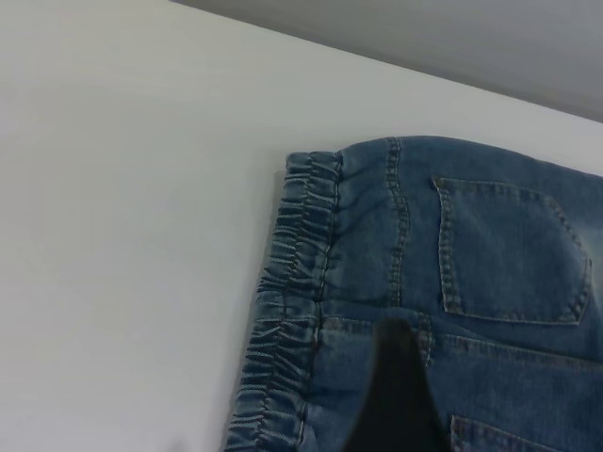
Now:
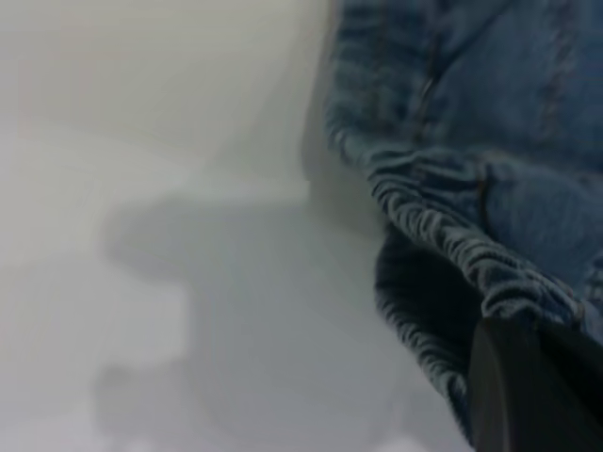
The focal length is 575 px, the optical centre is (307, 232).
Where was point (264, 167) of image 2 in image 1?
[232, 292]
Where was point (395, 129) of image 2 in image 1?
[311, 270]
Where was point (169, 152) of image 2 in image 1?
[174, 282]
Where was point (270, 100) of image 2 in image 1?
[237, 254]
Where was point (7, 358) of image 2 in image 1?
[57, 408]
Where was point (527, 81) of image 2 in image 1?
[386, 247]
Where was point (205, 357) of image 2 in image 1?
[189, 412]
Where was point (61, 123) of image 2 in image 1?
[110, 264]
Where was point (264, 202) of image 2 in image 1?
[231, 314]
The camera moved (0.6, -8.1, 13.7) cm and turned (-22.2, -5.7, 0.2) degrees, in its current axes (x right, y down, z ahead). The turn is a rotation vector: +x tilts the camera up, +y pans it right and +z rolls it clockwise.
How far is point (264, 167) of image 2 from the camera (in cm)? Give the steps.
Match in image 1: (232, 292)
Lens distortion: small
Without the rotation = (232, 292) rotated by (22.2, 5.7, -0.2) degrees = (289, 65)
Disparity in y = 65 − 167 = -102 px
Pixels from centre = 65 − 232 = -167 px
Depth = (focal length × move down − pixels from centre × move ahead) / disparity = (575 × (-8.1) − (-167) × 13.7) / (-102) = (-4657.5 − (-2287.9)) / (-102) = -2369.6 / (-102) = 23.2 cm
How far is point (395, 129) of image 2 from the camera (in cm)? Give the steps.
Match in image 1: (311, 270)
Lens distortion: small
Without the rotation = (311, 270) rotated by (22.2, 5.7, -0.2) degrees = (371, 40)
Disparity in y = 40 − 129 = -89 px
Pixels from centre = 40 − 232 = -192 px
Depth = (focal length × move down − pixels from centre × move ahead) / disparity = (575 × (-8.1) − (-192) × 13.7) / (-89) = (-4657.5 − (-2630.4)) / (-89) = -2027.1 / (-89) = 22.8 cm
